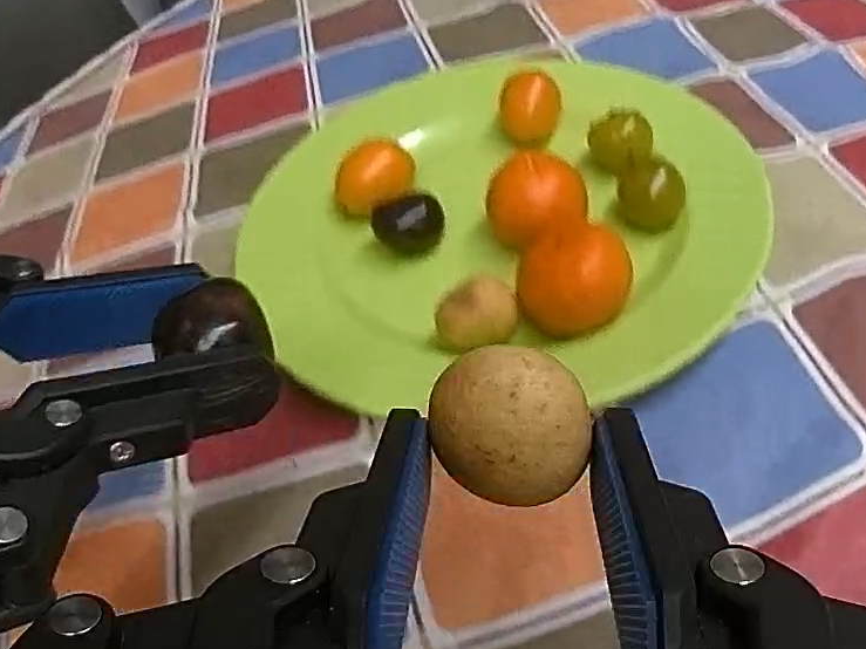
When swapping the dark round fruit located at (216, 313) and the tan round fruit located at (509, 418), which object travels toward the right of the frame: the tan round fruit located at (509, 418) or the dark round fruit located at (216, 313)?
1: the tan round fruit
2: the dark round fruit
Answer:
2
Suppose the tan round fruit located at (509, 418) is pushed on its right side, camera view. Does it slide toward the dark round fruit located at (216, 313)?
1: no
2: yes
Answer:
2
